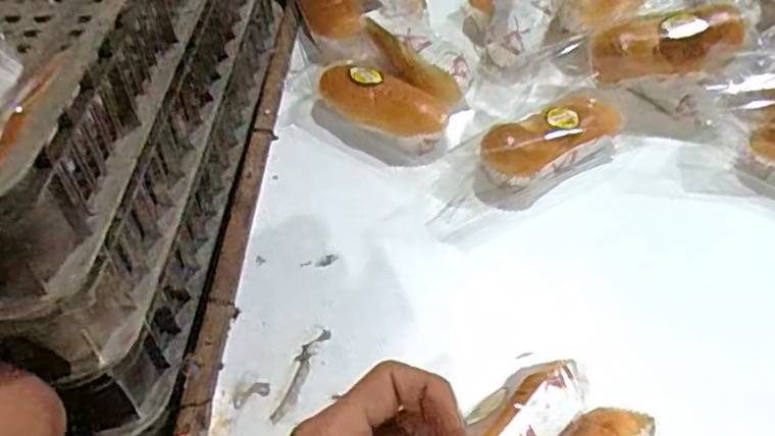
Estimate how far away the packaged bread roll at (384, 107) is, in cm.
66.2
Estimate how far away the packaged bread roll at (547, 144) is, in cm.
62.1
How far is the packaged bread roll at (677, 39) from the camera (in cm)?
64.2
